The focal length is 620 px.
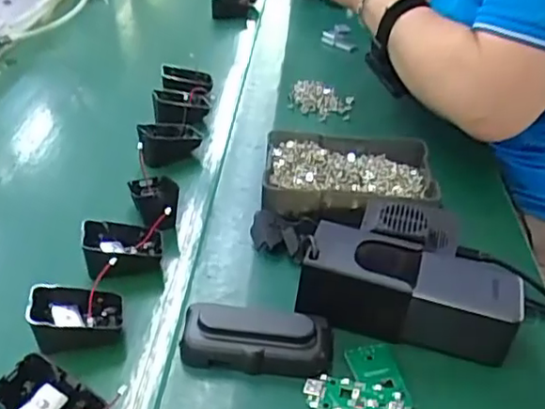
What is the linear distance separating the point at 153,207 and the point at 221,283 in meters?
0.119

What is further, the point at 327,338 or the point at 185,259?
the point at 185,259

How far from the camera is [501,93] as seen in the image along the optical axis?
2.341ft

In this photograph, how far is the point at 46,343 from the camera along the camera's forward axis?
1.474 feet

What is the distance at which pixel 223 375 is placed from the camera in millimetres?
432

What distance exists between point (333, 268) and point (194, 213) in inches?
8.25

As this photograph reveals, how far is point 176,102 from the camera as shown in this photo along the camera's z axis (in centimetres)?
75.9

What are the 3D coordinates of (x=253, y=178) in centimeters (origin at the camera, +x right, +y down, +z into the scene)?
(-2.1, -2.7, 65.5)

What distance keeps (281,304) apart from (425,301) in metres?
0.108

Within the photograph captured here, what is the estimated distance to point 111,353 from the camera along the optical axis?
0.457 metres

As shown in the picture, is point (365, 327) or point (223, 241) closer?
point (365, 327)

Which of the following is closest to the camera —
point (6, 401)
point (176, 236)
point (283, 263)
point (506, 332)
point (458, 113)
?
point (6, 401)

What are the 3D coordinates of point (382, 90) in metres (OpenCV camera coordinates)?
(0.132, -0.136, 0.764)

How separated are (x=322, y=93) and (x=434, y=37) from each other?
0.629 ft

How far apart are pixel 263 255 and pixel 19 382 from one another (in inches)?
9.10

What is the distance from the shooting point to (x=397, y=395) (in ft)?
1.358

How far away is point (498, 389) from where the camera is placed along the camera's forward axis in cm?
44.7

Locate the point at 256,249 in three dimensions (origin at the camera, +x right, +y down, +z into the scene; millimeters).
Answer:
(-15, 41, 555)

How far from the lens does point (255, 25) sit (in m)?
1.131

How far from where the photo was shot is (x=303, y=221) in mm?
554

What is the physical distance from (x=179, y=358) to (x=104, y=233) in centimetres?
15.0

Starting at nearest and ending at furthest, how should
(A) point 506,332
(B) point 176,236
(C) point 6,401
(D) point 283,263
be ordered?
(C) point 6,401 < (A) point 506,332 < (D) point 283,263 < (B) point 176,236

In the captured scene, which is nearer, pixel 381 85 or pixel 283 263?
pixel 283 263
